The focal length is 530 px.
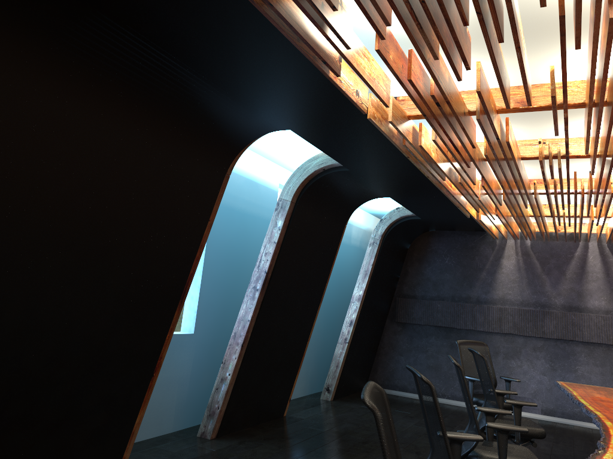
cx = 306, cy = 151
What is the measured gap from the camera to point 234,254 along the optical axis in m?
7.11

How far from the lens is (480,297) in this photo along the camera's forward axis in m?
9.53

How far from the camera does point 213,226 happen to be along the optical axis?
6718 mm

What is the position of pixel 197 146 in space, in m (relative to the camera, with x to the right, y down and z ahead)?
(-0.93, -0.04, 4.49)

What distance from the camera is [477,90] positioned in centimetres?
328

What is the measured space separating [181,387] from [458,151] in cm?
417

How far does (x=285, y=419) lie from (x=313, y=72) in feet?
17.8

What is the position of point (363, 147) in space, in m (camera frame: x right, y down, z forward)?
(0.56, -0.03, 5.10)

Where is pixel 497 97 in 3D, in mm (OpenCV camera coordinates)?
(1463, -412, 4015)

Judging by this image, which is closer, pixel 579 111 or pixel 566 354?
pixel 579 111

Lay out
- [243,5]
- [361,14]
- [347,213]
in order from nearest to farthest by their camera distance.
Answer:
[243,5] → [361,14] → [347,213]

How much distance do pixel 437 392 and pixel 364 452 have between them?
13.5 ft

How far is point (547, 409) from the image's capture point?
8.61 m

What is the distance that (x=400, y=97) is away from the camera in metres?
4.37

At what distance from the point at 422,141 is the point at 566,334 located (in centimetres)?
629

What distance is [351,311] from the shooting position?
8.82 meters

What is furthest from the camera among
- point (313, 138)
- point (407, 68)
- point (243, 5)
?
point (313, 138)

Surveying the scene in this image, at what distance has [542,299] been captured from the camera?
9.10m

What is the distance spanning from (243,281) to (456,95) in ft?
15.2

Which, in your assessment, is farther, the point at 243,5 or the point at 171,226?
the point at 171,226

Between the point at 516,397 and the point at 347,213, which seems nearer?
the point at 347,213

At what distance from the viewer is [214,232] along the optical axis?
674 cm

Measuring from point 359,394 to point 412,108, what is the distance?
22.8ft
